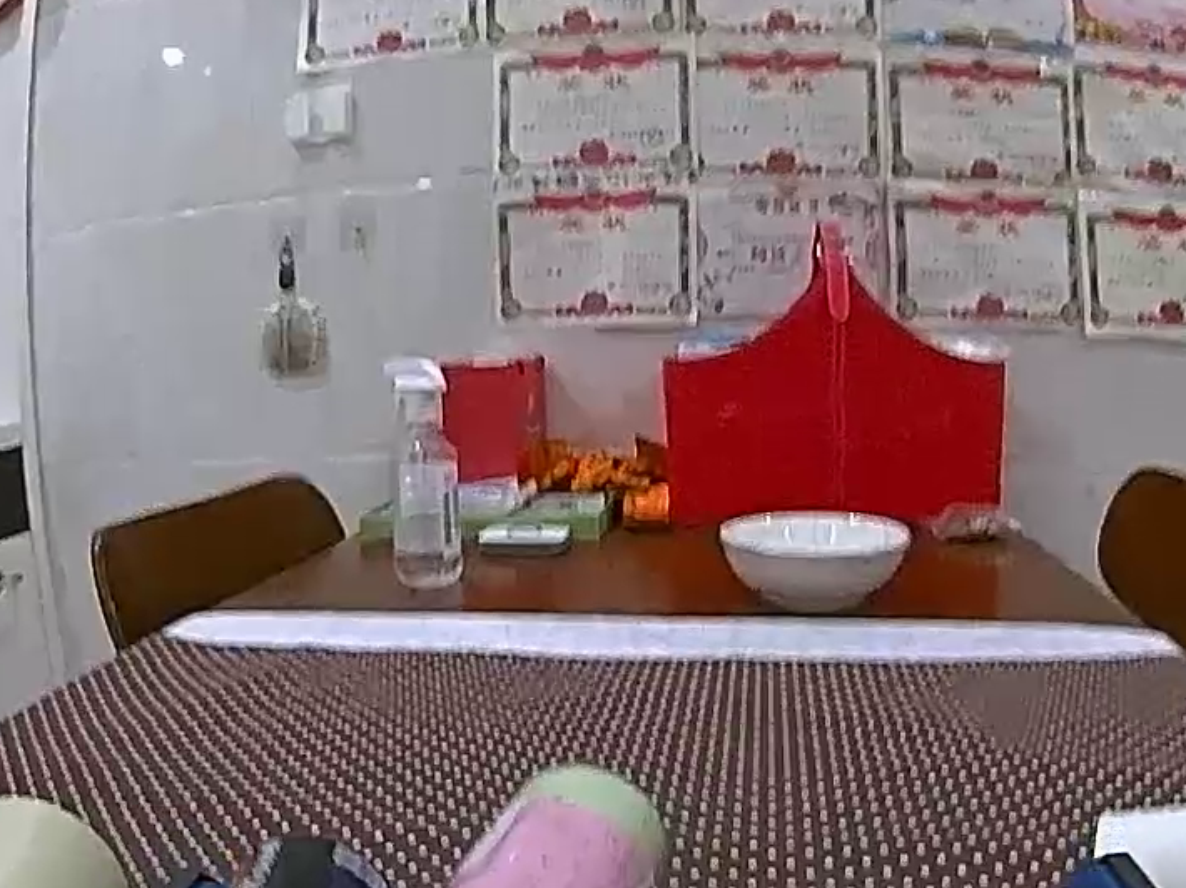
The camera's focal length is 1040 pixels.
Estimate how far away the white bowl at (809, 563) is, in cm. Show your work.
Real size ≈ 14.7 cm
Opposite edges: (729, 561), (901, 561)
Apparent size = 901 - 729 = 172 px
Depth = focal length * real size / apparent size = 1040 * 14.7 / 172 = 88.9 cm
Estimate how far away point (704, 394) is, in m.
1.216
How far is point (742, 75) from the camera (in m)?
1.298
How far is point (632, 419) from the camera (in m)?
1.425
